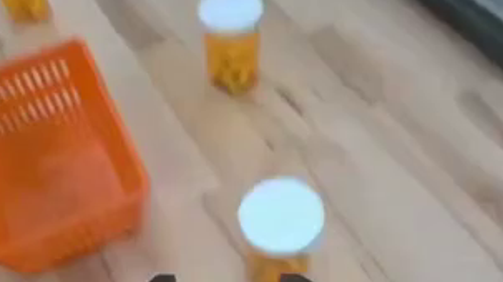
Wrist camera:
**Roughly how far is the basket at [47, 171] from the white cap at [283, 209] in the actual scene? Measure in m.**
Just about 0.19 metres.

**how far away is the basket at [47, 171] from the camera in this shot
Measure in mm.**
Around 401 millimetres.

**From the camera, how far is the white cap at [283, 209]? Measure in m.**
0.29 metres or so.

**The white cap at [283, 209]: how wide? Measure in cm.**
It's about 4 centimetres across.

